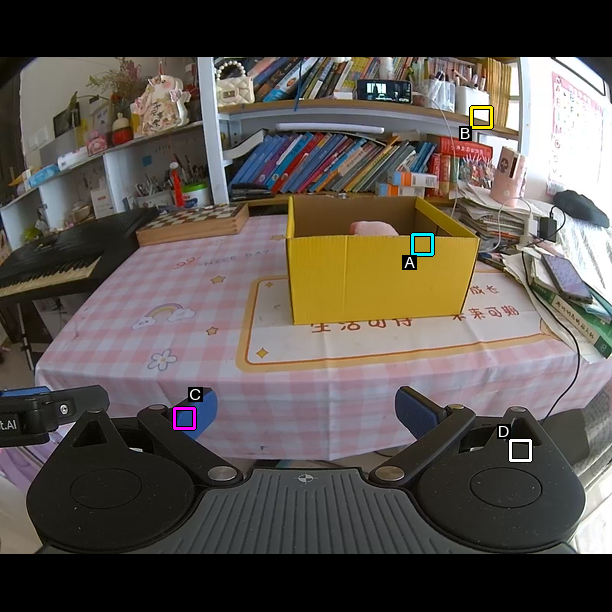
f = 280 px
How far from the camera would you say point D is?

2.1 inches

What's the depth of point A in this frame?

11.8 inches

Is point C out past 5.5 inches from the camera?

no

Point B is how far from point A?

27.0 inches

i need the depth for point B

22.0 inches

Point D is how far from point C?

4.3 inches

